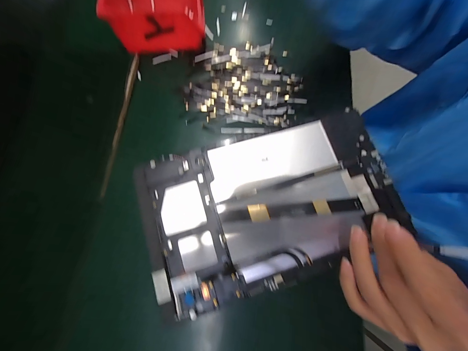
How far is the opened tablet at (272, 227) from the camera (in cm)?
19.9
